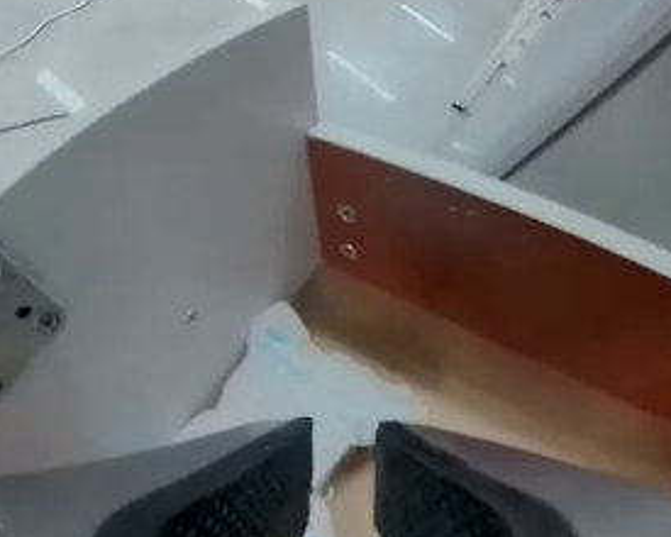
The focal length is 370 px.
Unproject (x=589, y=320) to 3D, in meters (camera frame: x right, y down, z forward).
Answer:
(0.117, 0.026, 0.149)

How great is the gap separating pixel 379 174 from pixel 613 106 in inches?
15.36

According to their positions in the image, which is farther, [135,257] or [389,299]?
[389,299]

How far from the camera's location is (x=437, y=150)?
960 mm

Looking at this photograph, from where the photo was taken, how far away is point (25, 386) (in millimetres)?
88

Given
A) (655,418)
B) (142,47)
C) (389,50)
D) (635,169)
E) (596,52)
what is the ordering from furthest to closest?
(389,50) > (142,47) > (635,169) > (596,52) > (655,418)

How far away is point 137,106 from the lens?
0.292ft

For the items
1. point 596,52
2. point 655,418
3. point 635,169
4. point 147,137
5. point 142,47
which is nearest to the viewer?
point 147,137

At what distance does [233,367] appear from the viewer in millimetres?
190

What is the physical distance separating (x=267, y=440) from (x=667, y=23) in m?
0.478

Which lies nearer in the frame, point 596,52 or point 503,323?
point 503,323

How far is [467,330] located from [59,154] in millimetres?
206

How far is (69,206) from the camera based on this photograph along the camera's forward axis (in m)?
0.085

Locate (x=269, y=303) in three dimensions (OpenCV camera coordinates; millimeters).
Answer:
(-36, 19, 199)

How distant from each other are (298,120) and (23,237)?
11.5 cm

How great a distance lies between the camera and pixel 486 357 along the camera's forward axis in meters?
0.199

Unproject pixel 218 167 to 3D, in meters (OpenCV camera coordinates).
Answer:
(-0.042, -0.036, 0.127)

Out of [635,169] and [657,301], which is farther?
[635,169]

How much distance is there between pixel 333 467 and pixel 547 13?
1006mm

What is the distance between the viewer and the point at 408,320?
215mm

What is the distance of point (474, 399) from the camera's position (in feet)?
0.613

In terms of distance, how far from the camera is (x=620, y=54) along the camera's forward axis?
29.5 centimetres

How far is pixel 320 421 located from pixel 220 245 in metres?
0.089
